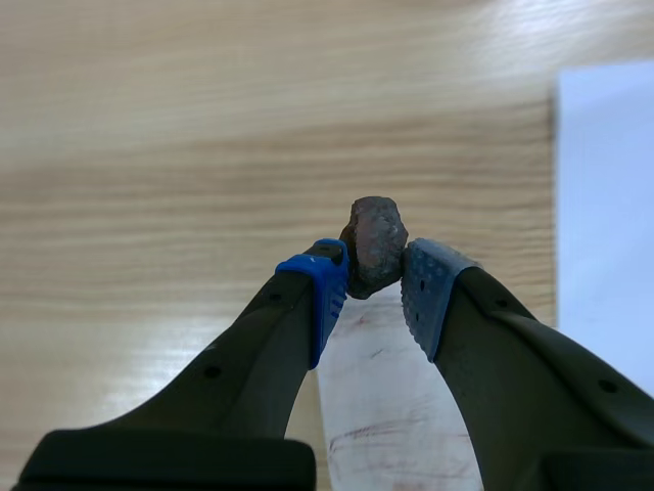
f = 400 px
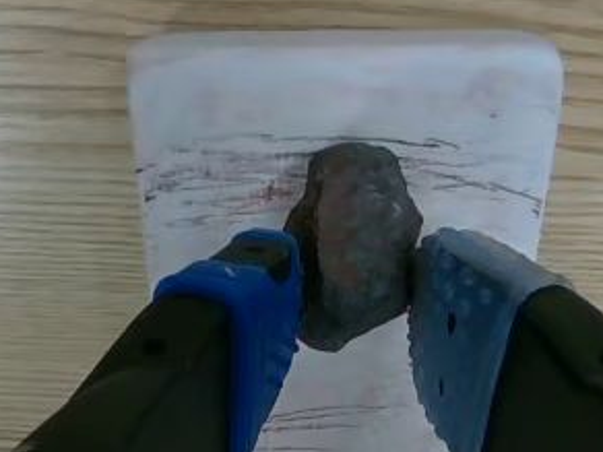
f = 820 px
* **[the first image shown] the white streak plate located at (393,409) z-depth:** 166 mm
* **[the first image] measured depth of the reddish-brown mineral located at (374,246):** 143 mm
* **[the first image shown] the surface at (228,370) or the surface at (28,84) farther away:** the surface at (28,84)
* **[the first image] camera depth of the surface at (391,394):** 165 mm
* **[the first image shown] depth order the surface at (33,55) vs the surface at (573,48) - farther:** the surface at (33,55)
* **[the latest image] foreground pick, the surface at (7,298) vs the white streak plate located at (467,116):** the white streak plate located at (467,116)
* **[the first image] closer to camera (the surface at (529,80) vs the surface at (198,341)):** the surface at (529,80)
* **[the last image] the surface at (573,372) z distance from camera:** 103 mm
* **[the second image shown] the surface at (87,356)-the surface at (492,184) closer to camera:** the surface at (492,184)
